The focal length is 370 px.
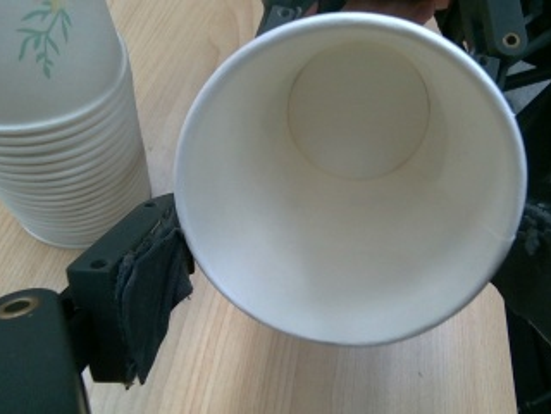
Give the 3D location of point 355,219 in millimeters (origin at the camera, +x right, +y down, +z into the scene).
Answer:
(24, 4, 109)

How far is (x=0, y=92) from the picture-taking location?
11.9cm

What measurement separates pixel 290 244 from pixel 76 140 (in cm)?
9.7

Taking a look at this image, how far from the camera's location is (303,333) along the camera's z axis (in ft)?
0.279

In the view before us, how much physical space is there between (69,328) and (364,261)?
68mm

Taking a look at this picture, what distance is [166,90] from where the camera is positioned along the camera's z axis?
0.914 ft

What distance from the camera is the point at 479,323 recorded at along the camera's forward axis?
231 mm

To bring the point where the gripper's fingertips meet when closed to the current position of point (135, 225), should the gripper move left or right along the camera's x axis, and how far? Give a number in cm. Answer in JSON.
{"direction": "left", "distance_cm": 4.8}

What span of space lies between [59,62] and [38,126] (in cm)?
2.4

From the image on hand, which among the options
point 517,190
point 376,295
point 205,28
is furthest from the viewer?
point 205,28

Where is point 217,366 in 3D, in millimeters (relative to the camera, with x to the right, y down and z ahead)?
(-29, 82, 194)

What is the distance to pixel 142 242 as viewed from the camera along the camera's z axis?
0.075 meters

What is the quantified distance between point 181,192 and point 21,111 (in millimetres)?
83

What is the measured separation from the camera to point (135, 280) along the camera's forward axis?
0.234 feet

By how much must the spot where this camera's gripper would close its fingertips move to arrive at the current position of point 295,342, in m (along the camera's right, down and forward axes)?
(-0.007, 0.069, 0.095)

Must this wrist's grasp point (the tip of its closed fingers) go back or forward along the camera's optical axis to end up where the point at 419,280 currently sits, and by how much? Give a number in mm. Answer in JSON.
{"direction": "back", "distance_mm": 23}

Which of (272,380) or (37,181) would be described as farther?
(272,380)

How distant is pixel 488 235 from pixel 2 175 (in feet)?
0.557

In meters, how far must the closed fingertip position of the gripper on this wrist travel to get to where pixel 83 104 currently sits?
0.100

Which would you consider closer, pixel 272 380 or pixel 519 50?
pixel 519 50

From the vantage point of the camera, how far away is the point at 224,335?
0.663 feet

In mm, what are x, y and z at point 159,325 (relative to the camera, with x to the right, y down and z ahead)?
(-25, 25, 82)

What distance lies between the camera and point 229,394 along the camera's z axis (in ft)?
0.619

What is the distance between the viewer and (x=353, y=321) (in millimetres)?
87

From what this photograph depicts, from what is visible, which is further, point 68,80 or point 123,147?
point 123,147

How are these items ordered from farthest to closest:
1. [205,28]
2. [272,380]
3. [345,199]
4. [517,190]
1. [205,28]
2. [272,380]
3. [345,199]
4. [517,190]

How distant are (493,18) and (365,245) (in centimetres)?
7.3
